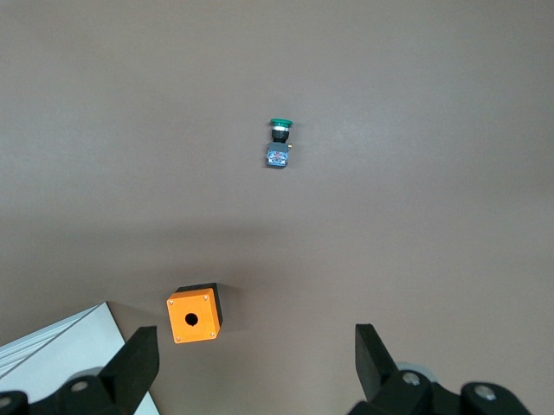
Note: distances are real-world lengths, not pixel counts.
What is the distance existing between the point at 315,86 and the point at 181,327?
46.4 centimetres

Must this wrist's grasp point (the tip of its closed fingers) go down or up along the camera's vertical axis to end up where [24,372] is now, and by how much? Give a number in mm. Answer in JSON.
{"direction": "down", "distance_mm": 141}

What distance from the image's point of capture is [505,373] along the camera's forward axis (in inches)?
24.36

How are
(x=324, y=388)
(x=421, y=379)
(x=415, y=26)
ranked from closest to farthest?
(x=421, y=379), (x=415, y=26), (x=324, y=388)

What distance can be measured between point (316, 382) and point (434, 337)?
23.5 centimetres

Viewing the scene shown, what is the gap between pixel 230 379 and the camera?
25.03 inches

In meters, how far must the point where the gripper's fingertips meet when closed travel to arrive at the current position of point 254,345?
0.503

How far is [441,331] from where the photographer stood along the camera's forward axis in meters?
0.613

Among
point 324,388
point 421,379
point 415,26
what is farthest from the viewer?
point 324,388

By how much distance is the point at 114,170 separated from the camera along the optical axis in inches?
23.36

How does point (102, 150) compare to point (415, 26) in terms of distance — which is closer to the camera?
point (415, 26)

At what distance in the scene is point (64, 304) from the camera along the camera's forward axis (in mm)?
624

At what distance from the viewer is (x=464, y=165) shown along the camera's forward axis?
57.6 cm

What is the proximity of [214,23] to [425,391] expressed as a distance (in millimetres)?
608

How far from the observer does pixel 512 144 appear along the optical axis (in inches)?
22.41

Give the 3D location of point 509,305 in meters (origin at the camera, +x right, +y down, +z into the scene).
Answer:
(0.419, 0.176, 0.603)

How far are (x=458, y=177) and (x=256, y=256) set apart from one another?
1.245 ft

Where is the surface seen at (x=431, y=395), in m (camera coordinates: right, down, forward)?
(0.045, 0.055, 0.098)

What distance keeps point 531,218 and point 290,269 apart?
17.05 inches

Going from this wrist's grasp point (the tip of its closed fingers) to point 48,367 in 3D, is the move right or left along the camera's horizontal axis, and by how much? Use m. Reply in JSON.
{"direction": "left", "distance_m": 0.296}

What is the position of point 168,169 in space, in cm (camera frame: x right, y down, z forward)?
(-19.6, -7.0, 59.1)

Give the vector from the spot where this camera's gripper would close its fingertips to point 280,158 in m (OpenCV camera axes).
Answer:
(0.014, -0.143, 0.395)

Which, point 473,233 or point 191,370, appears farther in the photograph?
point 191,370

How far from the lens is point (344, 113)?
57.1cm

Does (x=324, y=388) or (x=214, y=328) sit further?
(x=324, y=388)

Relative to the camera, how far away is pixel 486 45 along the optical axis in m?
0.551

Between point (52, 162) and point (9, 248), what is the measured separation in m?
0.183
